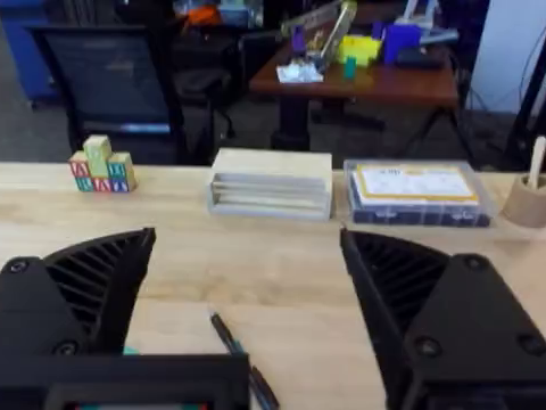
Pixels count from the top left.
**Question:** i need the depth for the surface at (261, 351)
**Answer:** Estimated at 43.5 cm.

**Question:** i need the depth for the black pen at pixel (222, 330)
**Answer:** Estimated at 44.6 cm.

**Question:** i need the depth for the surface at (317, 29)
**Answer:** Estimated at 150.6 cm.

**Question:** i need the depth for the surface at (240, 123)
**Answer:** Estimated at 288.8 cm.

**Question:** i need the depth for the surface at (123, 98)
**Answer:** Estimated at 147.5 cm.

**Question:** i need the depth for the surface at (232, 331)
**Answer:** Estimated at 45.4 cm.

